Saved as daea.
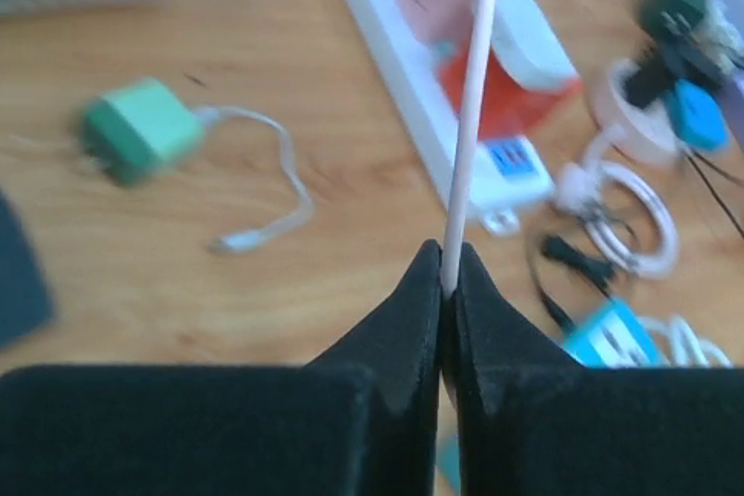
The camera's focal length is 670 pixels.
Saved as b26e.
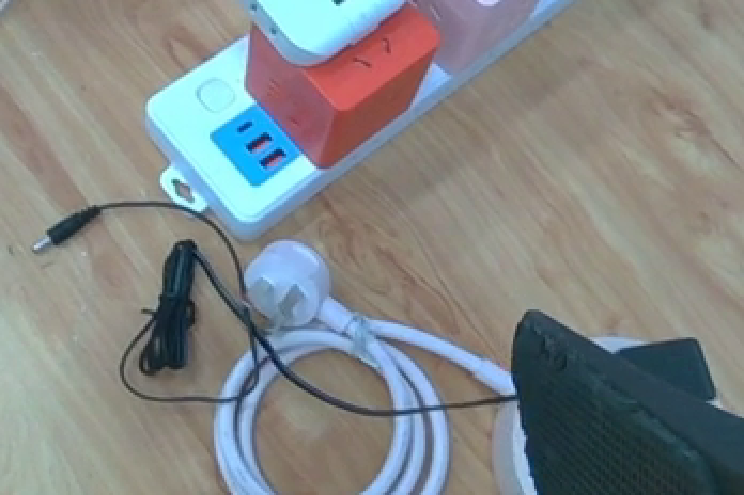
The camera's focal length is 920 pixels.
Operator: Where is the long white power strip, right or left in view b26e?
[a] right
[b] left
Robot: b
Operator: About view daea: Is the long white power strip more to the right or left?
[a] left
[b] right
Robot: b
